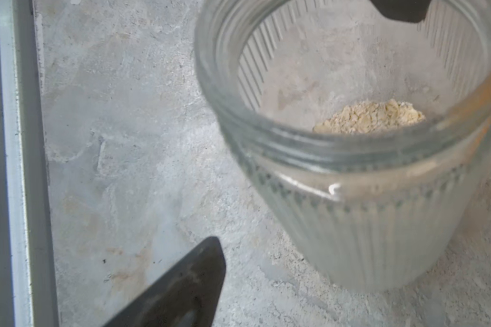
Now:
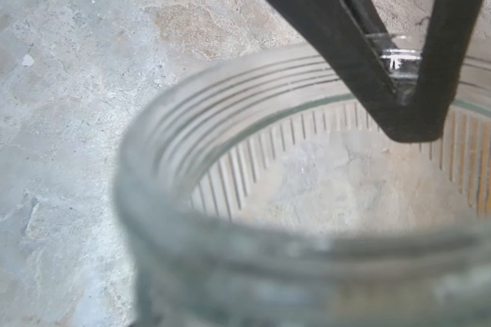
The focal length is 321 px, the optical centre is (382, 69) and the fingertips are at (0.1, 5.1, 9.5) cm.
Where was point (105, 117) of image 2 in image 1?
[155, 53]
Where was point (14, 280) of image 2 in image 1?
[94, 214]
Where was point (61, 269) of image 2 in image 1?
[133, 204]
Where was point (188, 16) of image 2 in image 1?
out of view
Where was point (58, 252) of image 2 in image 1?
[129, 188]
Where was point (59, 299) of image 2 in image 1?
[136, 232]
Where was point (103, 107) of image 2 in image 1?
[152, 42]
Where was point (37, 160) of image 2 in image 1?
[98, 99]
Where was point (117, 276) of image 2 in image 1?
[185, 212]
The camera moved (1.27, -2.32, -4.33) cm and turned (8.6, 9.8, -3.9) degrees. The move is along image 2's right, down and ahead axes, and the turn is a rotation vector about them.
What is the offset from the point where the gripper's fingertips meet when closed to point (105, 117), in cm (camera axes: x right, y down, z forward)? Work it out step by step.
Match in image 1: (155, 53)
Lens distortion: small
Corrected for the turn = (155, 53) rotated by (-8.6, -9.8, 3.9) degrees = (61, 83)
Parallax in x = 61 - 105 = -44 px
Pixels from centre = 61 - 382 = -321 px
Depth = (focal length * move right - pixels from centre * move ahead) / parallax = (321 * 1.27 - (-321) * (-4.33)) / (-44) = (407.67 - 1389.93) / (-44) = -982.26 / (-44) = 22.3 cm
Right of the camera ~ -19.3 cm
Down from the camera ~ 3.1 cm
From the fingertips = (right, down, depth) - fingertips = (-19.3, 3.1, 22.3) - (0.1, 5.1, 9.5) = (-19.4, -2.0, 12.8) cm
Between the fingers? no
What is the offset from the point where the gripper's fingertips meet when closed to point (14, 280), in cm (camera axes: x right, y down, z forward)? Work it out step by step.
Match in image 1: (94, 214)
Lens distortion: small
Corrected for the turn = (94, 214) rotated by (-8.6, -9.8, 3.9) degrees = (-77, 288)
Parallax in x = -77 - 14 = -91 px
Pixels from centre = -77 - 382 = -459 px
Depth = (focal length * move right - pixels from centre * move ahead) / parallax = (321 * 1.27 - (-459) * (-4.33)) / (-91) = (407.67 - 1987.47) / (-91) = -1579.8 / (-91) = 17.4 cm
Right of the camera ~ -20.1 cm
Down from the camera ~ 10.7 cm
From the fingertips = (right, down, depth) - fingertips = (-20.1, 10.7, 17.4) - (0.1, 5.1, 9.5) = (-20.2, 5.6, 7.9) cm
Between the fingers? no
